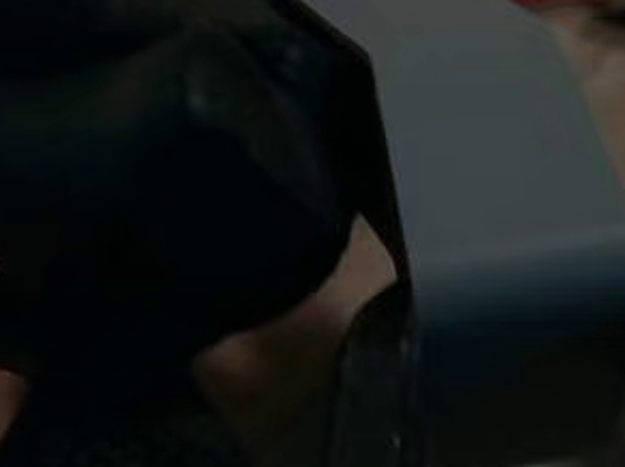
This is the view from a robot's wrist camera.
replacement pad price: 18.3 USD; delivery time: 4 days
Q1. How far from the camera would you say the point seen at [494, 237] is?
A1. 0.092 m.

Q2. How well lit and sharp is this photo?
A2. It is very dark and blurry, with little detail visible.

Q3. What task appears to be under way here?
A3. The task can't be told from this view, as nothing recognizable is clearly being handled.

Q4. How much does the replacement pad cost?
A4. 18.3 USD

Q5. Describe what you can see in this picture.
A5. A large black shape fills much of the left side, a flat grey surface is at the upper right, and small patches of pinkish-brown show between and around the dark areas.

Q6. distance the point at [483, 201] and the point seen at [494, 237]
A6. 0.005 m.

